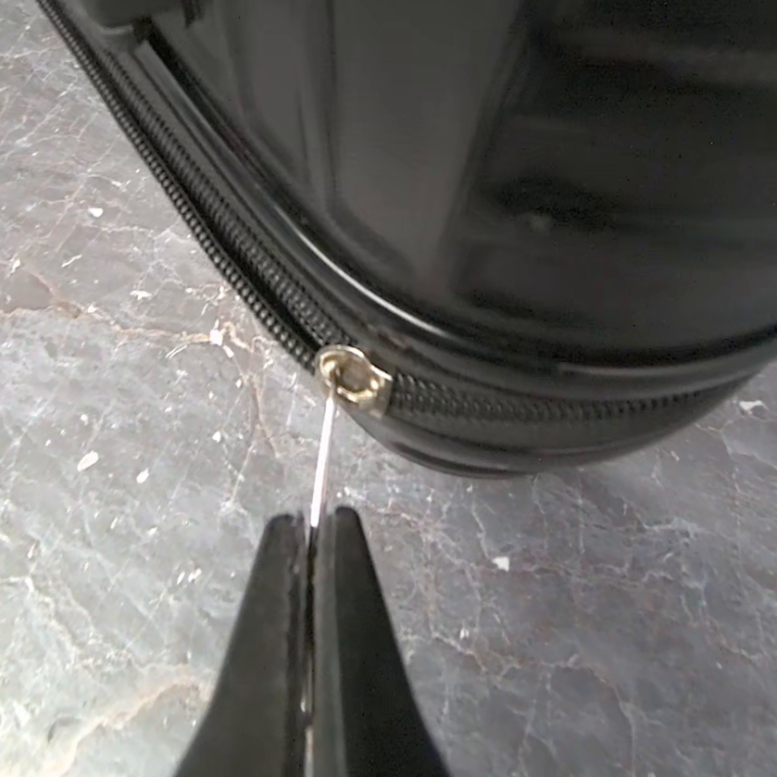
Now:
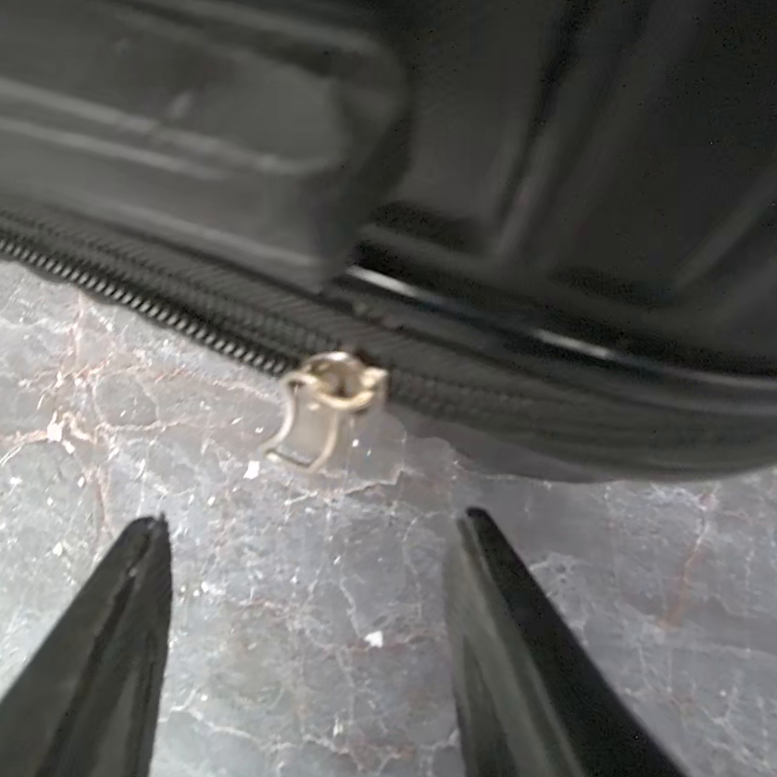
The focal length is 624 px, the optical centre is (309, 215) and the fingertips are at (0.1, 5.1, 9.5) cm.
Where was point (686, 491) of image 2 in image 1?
out of view
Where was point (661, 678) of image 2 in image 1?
out of view
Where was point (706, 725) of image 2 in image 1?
out of view
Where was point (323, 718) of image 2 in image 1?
[451, 621]
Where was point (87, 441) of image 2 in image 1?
[245, 349]
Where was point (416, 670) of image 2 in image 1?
[539, 597]
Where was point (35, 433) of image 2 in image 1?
[199, 335]
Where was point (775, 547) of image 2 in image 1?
out of view
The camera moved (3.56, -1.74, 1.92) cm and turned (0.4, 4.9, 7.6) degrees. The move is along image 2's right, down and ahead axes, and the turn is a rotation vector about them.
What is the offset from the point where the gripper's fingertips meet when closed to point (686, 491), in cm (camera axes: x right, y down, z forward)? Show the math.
Same point in image 1: out of view, so can't triangulate
Depth by eye ≈ 18.3 cm
Right of the camera ≈ 11.1 cm
Down from the camera ≈ 7.6 cm
Offset = (right, down, depth) - fingertips = (11.1, 7.6, 18.3) - (0.1, 5.1, 9.5) = (11.0, 2.5, 8.8) cm
If I closed now, would that point be between the fingertips? no
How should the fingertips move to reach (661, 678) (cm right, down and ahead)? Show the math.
Same point in image 1: out of view, so can't triangulate
Depth by eye ≈ 16.2 cm
Right of the camera ≈ 9.2 cm
Down from the camera ≈ 11.2 cm
Offset = (right, down, depth) - fingertips = (9.2, 11.2, 16.2) - (0.1, 5.1, 9.5) = (9.1, 6.1, 6.7) cm
If I closed now, would that point be between the fingertips? no
